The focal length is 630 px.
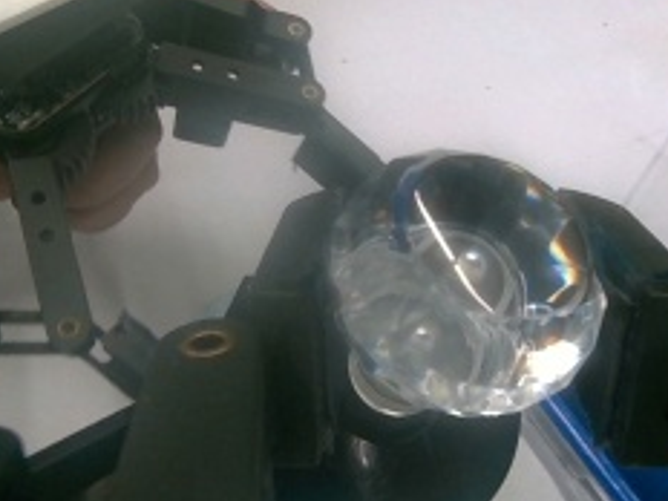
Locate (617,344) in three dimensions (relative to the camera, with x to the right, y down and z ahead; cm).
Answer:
(3.6, 1.2, 7.6)

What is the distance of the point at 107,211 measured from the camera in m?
0.211

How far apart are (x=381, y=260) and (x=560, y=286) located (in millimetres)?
23

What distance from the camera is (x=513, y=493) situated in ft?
0.710

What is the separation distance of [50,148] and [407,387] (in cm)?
12.7

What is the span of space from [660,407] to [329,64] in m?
0.358

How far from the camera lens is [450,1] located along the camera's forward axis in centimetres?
45.0

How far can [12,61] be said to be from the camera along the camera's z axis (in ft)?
0.511

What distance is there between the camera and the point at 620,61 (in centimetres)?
38.9

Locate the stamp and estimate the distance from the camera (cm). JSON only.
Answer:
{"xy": [459, 292], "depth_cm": 7.6}

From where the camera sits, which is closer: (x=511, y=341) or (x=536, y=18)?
(x=511, y=341)

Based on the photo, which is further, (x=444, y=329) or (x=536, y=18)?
(x=536, y=18)

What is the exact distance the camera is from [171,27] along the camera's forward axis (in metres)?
0.183

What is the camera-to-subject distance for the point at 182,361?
0.226 ft

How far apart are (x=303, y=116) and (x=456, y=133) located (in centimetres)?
18.0

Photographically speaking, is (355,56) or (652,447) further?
(355,56)

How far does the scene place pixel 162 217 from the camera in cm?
32.0

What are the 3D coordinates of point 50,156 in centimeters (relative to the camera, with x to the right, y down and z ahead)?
(-7.1, -2.4, 16.4)
